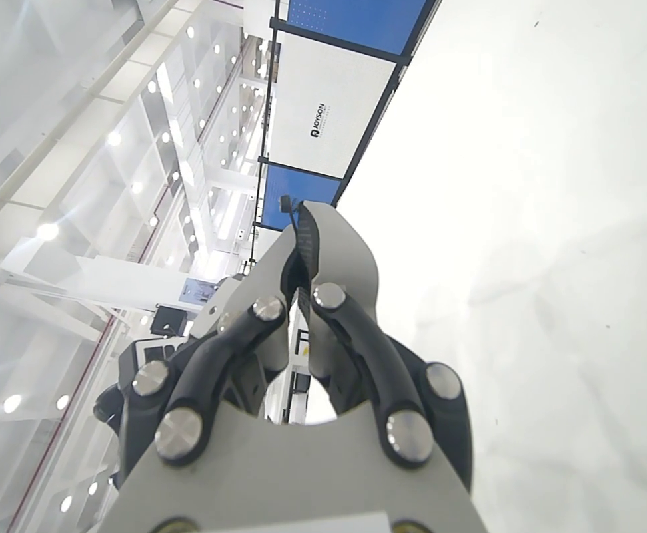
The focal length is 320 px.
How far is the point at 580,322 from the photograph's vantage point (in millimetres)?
139

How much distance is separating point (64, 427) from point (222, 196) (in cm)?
513.8

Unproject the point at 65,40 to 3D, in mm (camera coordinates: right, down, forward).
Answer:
(-3768, -3310, 3735)

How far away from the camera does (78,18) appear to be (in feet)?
12.472

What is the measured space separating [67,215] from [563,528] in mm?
5981

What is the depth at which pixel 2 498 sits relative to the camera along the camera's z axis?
15.377 feet

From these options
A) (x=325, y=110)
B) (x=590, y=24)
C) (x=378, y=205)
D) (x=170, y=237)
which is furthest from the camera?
(x=170, y=237)

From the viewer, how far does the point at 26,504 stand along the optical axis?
16.025ft

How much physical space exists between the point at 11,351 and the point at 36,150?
9.706 ft

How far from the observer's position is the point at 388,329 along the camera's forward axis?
1.047ft

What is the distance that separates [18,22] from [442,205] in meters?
5.882

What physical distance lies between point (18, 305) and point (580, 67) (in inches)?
239.67

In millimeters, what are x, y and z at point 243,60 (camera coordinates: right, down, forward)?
(-1886, -4977, 6552)

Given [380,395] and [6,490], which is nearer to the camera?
[380,395]

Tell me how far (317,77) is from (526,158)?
248.9cm

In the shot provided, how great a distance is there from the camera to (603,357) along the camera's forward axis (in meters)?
0.128

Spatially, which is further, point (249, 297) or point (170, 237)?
point (170, 237)

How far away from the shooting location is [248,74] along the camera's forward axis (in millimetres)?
6612

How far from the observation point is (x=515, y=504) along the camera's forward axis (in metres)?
0.155

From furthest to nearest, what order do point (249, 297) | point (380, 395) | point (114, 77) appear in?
point (114, 77) → point (249, 297) → point (380, 395)

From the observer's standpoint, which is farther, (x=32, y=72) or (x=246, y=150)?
(x=246, y=150)

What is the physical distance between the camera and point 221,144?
6.636 metres

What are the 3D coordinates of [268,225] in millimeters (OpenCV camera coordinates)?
(-719, -581, 4015)
